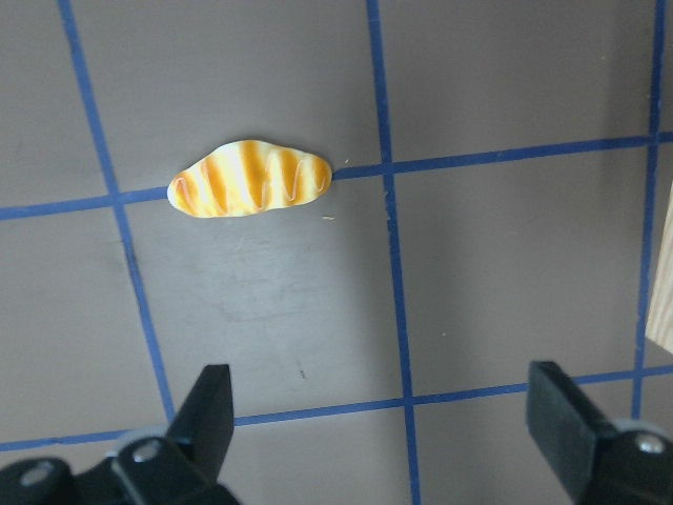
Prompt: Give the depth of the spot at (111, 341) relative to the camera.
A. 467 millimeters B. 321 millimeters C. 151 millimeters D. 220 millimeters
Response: A. 467 millimeters

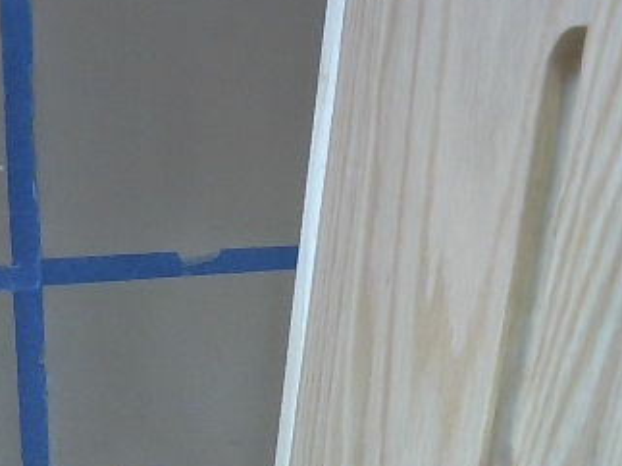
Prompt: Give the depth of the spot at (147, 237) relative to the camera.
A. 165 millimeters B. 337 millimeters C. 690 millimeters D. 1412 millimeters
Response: B. 337 millimeters

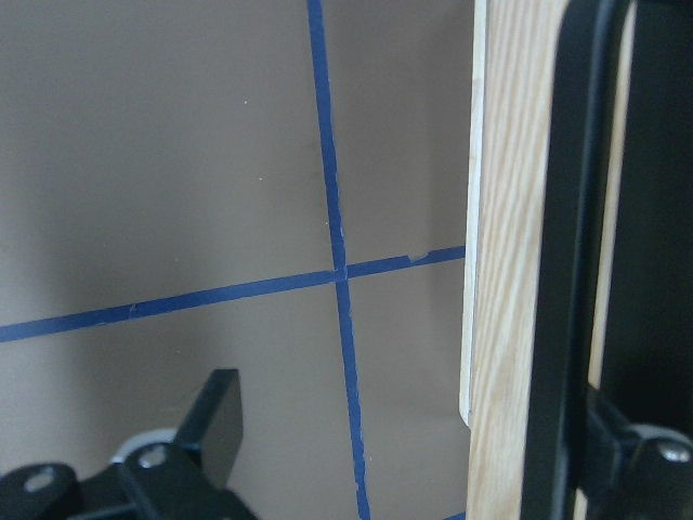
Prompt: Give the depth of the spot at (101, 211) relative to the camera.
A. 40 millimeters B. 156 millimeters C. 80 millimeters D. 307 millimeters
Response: D. 307 millimeters

